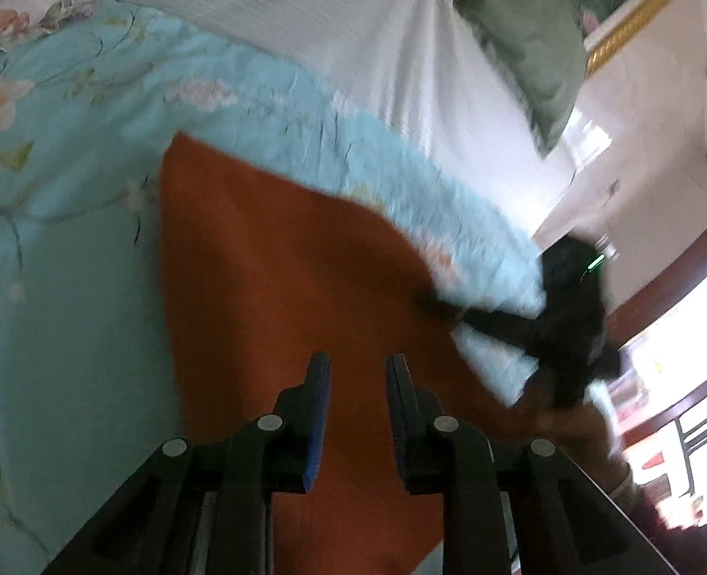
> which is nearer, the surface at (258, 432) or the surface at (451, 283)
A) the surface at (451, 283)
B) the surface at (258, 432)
B)
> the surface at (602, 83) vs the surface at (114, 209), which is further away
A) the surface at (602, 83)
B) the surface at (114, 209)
A)
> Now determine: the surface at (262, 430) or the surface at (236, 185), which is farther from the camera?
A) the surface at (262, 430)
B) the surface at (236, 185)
B)
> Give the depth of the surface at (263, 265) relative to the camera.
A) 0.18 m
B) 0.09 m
A)
